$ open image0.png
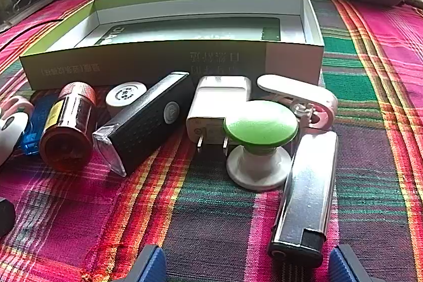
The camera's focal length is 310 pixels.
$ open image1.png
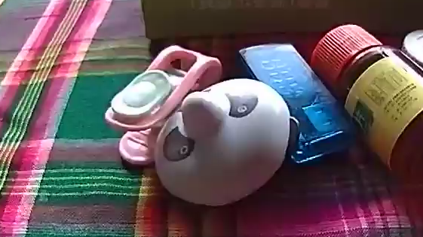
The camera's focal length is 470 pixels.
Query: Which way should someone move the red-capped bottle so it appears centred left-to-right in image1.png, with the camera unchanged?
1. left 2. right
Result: 1
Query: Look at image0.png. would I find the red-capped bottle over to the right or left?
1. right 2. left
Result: 2
